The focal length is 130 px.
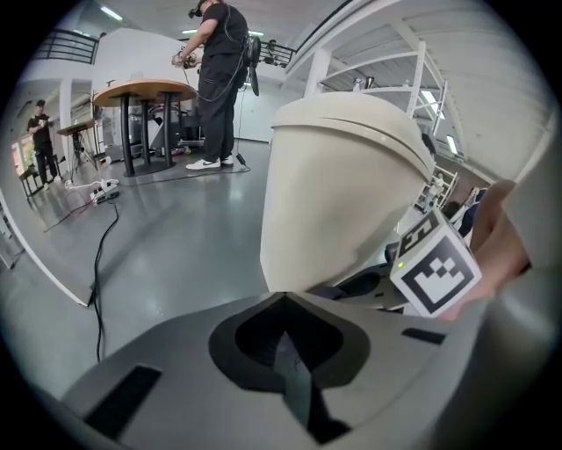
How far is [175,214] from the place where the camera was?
51.7 centimetres

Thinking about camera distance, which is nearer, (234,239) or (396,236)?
(234,239)

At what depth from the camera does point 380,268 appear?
16.8 cm

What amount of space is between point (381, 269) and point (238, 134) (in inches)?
242.66

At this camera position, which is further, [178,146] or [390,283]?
[178,146]

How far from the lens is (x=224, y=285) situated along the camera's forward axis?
1.121ft

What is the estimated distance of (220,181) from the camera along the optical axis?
0.907 metres

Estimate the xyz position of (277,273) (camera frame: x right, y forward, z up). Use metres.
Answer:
(-0.012, 0.282, -0.105)

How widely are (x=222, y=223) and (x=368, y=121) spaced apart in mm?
575

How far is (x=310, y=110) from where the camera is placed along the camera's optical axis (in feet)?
0.369

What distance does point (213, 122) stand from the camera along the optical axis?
82.7 cm

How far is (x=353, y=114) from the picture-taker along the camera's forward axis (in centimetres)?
8.2

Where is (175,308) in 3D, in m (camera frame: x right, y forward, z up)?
(-0.271, 0.247, -0.209)

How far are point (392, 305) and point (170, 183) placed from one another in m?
1.179

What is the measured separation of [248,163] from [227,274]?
1.475 m

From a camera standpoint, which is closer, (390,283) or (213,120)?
(390,283)

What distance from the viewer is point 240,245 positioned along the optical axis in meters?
0.473
